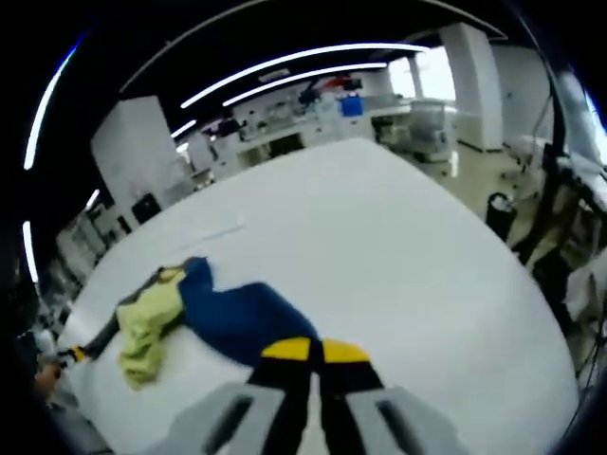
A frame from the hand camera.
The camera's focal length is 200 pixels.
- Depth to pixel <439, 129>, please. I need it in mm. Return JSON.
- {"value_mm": 1594}
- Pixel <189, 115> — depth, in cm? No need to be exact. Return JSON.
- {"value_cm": 385}
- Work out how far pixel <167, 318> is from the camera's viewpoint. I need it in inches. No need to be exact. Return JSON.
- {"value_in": 10}
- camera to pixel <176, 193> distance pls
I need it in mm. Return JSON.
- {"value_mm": 2392}
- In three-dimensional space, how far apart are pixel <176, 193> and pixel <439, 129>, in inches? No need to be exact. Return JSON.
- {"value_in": 140}
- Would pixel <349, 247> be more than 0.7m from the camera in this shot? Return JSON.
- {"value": false}
